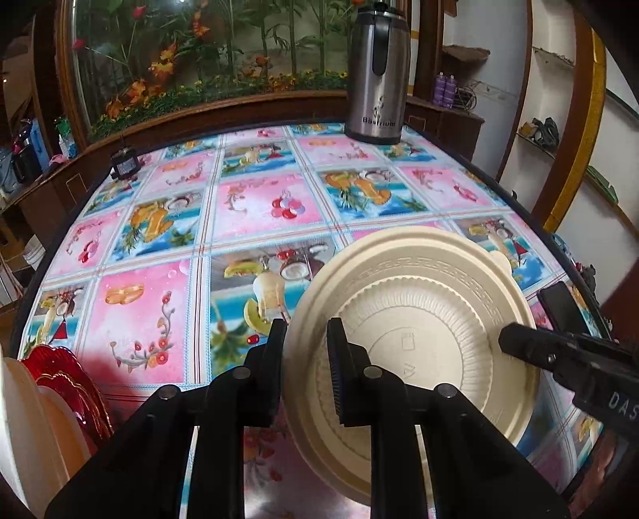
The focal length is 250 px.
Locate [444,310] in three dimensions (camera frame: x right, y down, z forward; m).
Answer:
(0.091, 0.033, 0.143)

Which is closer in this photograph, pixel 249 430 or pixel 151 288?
pixel 249 430

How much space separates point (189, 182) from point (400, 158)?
37.5 centimetres

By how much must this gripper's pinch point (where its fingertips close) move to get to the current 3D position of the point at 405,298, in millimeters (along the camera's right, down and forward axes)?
(64, -11, 19)

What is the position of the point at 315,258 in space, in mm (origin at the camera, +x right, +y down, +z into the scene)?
(8, -3, 236)

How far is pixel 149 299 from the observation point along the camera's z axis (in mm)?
201

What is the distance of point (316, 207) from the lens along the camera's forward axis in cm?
29.3

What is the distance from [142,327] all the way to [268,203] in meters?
0.205

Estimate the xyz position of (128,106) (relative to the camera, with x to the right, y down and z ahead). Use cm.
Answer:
(-90.8, -78.9, 81.5)

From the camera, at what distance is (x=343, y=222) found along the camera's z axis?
0.894 feet

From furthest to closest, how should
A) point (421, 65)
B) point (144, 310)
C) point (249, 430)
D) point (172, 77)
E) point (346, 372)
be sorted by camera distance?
point (421, 65) → point (172, 77) → point (144, 310) → point (249, 430) → point (346, 372)

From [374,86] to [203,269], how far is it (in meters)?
0.439

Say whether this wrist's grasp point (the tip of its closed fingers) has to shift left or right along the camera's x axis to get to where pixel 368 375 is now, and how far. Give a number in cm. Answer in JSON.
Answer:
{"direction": "right", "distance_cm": 2.1}

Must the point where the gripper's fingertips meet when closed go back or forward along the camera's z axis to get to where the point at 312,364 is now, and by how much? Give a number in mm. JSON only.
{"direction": "back", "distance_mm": 25}

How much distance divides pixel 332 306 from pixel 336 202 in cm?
20.1

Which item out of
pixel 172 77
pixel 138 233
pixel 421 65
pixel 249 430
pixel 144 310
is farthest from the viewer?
pixel 421 65

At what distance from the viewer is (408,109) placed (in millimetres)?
1142

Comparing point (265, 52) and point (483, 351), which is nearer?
point (483, 351)

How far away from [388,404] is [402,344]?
3.45 inches

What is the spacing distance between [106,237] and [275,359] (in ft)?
1.104

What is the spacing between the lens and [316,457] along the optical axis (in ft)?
0.261

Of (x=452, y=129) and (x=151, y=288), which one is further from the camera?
(x=452, y=129)

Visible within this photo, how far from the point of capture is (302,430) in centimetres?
8.6

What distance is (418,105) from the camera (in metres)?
1.096

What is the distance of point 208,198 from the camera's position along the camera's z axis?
0.314m

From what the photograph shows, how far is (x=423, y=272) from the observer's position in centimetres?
14.5

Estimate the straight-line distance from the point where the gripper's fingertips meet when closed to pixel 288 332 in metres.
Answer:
0.025
